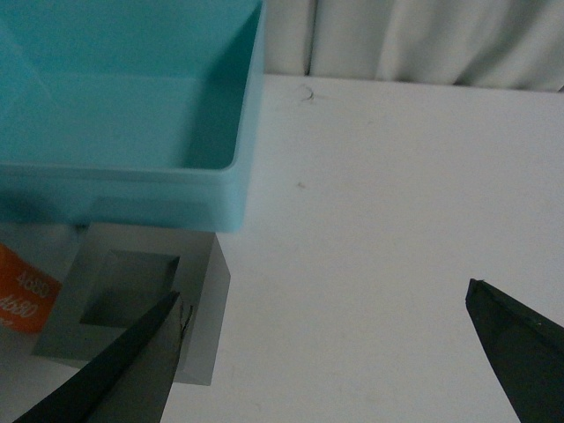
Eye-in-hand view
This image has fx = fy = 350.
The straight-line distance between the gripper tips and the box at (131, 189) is 20.9 centimetres.
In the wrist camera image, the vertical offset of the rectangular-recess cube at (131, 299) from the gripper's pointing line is 9.2 centimetres down.
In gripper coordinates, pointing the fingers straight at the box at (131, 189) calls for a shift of 12.3 centimetres left and 4.6 centimetres down.
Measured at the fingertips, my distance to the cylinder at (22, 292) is 24.3 centimetres.
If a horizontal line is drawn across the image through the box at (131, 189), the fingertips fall below it.
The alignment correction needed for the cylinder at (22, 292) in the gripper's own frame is 19.2 centimetres left and 10.0 centimetres down.
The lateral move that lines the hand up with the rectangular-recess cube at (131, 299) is 10.7 centimetres left.
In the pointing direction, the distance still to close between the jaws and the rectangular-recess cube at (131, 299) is 9.5 centimetres.
